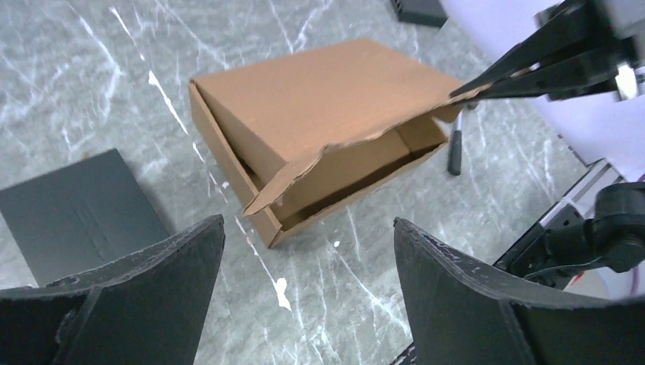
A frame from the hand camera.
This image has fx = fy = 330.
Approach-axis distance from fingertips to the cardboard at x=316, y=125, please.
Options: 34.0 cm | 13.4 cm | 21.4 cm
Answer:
13.4 cm
